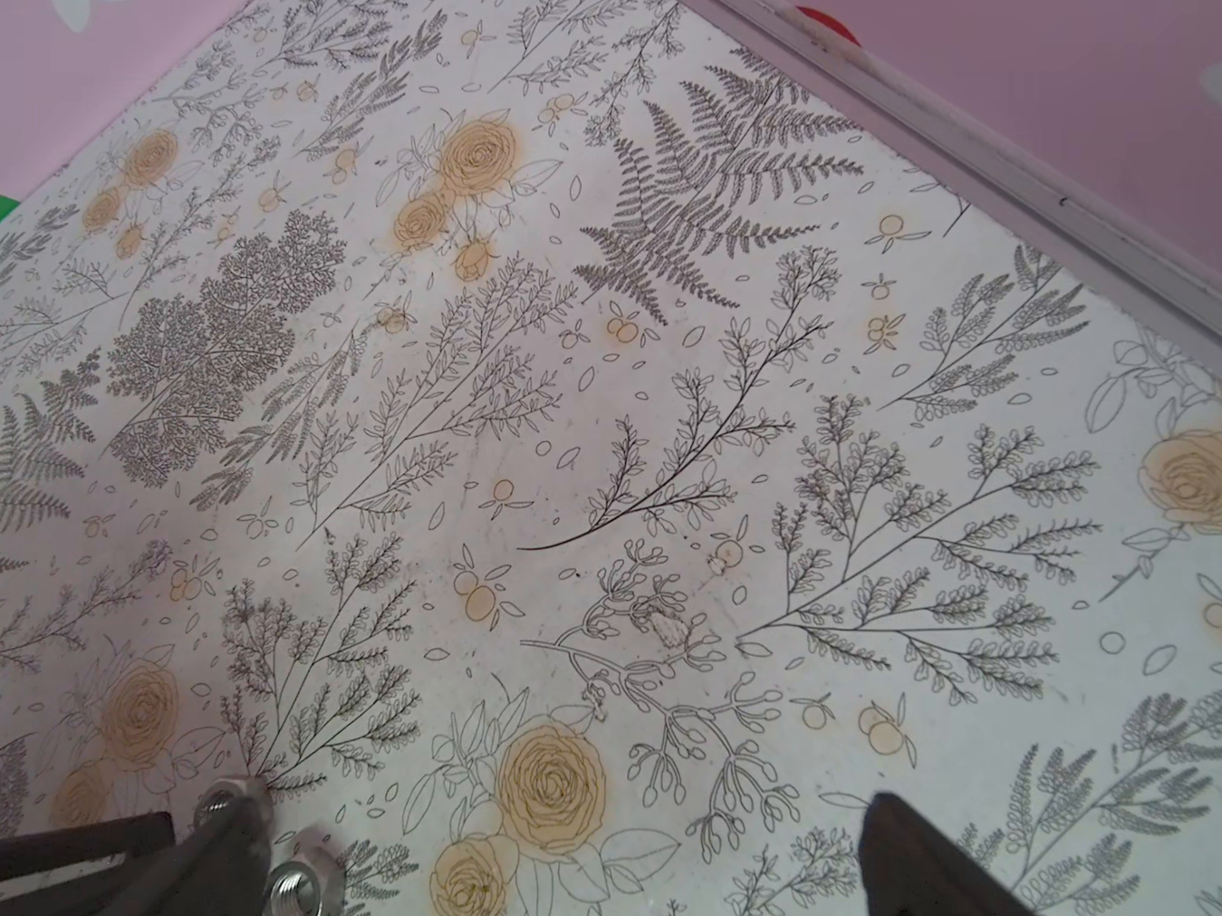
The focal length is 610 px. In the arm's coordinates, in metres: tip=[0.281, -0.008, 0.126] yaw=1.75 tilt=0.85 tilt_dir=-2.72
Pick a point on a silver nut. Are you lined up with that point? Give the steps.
Silver nut: at (305, 887)
Going straight down, the gripper lands at: (660, 784)
Gap right in the picture ≈ -0.129 m
Gap up in the picture ≈ -0.036 m
Picture right, in the arm's axes = (cos(yaw), sin(yaw)) = (cos(1.75), sin(1.75)) = (-0.178, 0.984)
Picture up, in the arm's axes = (-sin(yaw), cos(yaw)) = (-0.984, -0.178)
Move = gap right × picture right + gap up × picture up = -0.129 × (-0.178, 0.984) + (-0.036) × (-0.984, -0.178) = (0.058, -0.121) m
Target = tip + move = (0.281, -0.008) + (0.058, -0.121) = (0.339, -0.129) m
Distance to move = √(0.058² + (-0.121)²) = 0.134 m
Lined up (within 0.02 m)? 0.134 ≥ 0.02, so no
